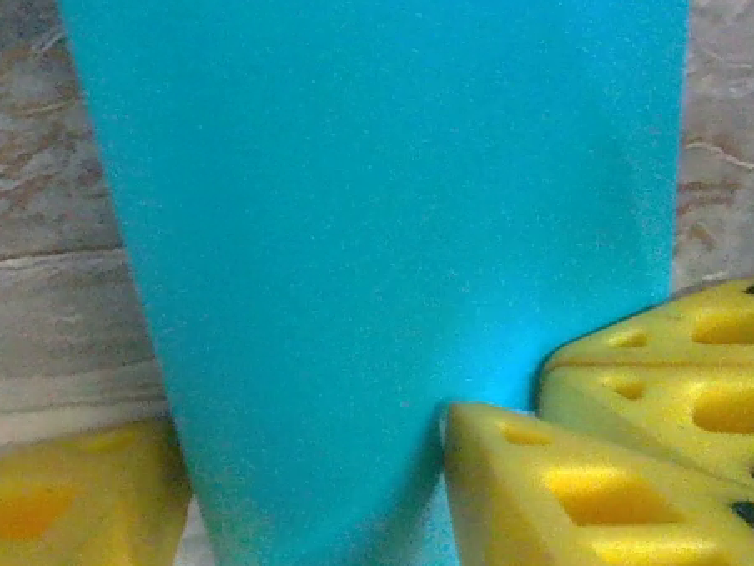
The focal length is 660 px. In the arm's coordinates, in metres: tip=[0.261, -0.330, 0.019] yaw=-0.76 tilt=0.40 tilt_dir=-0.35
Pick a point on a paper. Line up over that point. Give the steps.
Paper: at (372, 127)
Going straight down, the gripper lands at: (306, 441)
Offset right in the picture ~ 0.006 m
Offset up in the picture ~ 0.046 m
Picture right, in the arm's axes = (cos(yaw), sin(yaw)) = (cos(-0.76), sin(-0.76)) = (0.725, -0.689)
Picture up, in the arm's axes = (-sin(yaw), cos(yaw)) = (0.689, 0.725)
Move = offset right * picture right + offset up * picture up = 0.006 * (0.725, -0.689) + 0.046 * (0.689, 0.725) = (0.036, 0.029) m
Target = tip + move = (0.261, -0.330) + (0.036, 0.029) = (0.297, -0.301) m
Distance to move = sqrt(0.036**2 + 0.029**2) = 0.046 m
Lined up to begin with (within 0.02 m)? 0.046 >= 0.02, so no
